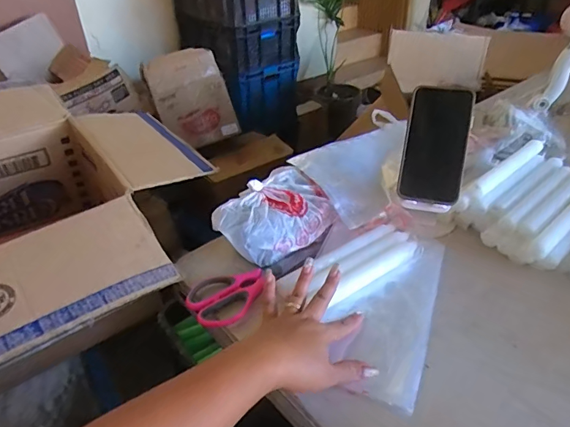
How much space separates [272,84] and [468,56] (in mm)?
930

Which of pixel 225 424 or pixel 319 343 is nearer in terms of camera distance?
pixel 225 424

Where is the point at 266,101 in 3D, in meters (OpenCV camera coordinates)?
(-0.091, -0.539, 2.071)

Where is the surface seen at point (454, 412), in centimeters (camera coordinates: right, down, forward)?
(16.0, 18.8, 41.1)

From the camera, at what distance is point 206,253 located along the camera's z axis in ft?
2.023

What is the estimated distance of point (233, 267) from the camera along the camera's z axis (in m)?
0.611

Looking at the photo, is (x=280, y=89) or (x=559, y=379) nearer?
(x=559, y=379)

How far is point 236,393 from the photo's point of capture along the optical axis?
369mm

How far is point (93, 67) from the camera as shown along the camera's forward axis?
166.2 centimetres

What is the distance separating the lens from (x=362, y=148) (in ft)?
2.419

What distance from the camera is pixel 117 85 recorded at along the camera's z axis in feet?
4.984

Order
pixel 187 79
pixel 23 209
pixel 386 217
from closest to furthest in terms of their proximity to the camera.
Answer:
1. pixel 386 217
2. pixel 23 209
3. pixel 187 79

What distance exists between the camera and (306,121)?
2.342 meters

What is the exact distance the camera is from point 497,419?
405mm

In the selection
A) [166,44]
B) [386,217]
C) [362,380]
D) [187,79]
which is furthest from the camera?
[166,44]

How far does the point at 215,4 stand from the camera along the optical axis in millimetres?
2023

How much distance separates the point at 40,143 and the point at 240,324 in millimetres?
561

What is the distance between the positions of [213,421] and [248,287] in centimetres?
20.3

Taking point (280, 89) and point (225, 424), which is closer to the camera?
point (225, 424)

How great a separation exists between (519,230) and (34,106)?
2.812 feet

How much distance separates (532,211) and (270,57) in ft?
5.359

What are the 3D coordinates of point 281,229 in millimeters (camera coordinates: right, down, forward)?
(-5, 21, 568)

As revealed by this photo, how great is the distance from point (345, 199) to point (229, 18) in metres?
1.477
